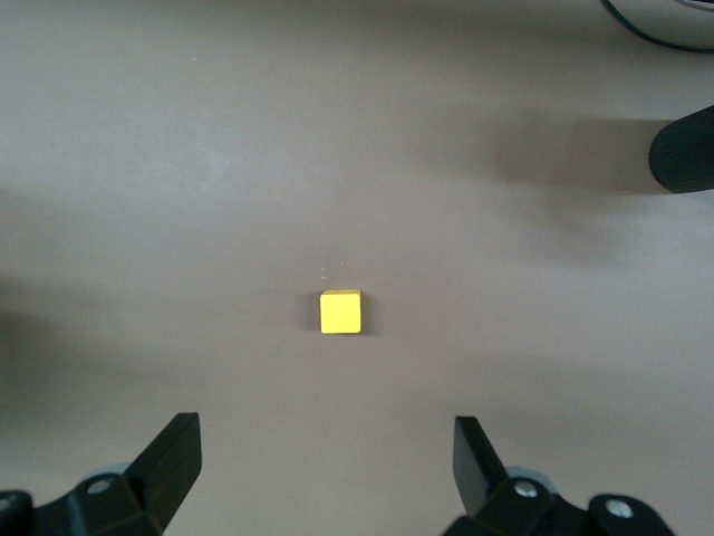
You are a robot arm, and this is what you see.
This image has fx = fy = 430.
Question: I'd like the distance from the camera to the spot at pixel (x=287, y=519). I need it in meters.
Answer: 0.616 m.

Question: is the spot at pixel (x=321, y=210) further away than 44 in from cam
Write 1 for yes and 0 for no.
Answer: 0

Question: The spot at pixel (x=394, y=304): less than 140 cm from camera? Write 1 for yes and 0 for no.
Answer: 1

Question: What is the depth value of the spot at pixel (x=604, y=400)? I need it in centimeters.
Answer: 58.6 cm.

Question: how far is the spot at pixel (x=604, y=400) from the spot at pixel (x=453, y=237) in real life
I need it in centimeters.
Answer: 30.5 cm.

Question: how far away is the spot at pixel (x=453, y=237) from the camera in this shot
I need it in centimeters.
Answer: 57.9 cm.

